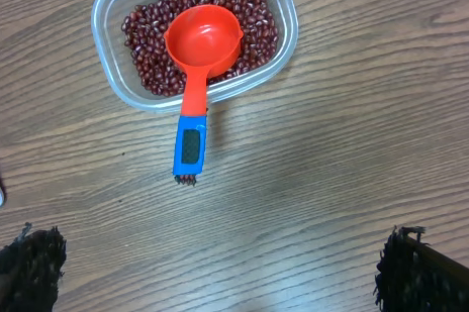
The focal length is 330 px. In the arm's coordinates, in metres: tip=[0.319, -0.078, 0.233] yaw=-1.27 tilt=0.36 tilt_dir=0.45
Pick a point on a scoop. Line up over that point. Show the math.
Scoop: pixel (202, 35)
Going straight down, the gripper lands at: (240, 146)
Error right in the picture ≈ -0.034 m
Error up in the picture ≈ 0.104 m
Picture right, in the arm's axes = (cos(yaw), sin(yaw)) = (cos(-1.27), sin(-1.27)) = (0.296, -0.955)
Picture up, in the arm's axes = (-sin(yaw), cos(yaw)) = (0.955, 0.296)
Move = error right × picture right + error up × picture up = -0.034 × (0.296, -0.955) + 0.104 × (0.955, 0.296) = (0.089, 0.063) m
Target = tip + move = (0.319, -0.078) + (0.089, 0.063) = (0.408, -0.015) m
Distance to move = √(0.089² + 0.063²) = 0.109 m
Lined up before the move (within 0.02 m)? 0.109 ≥ 0.02, so no
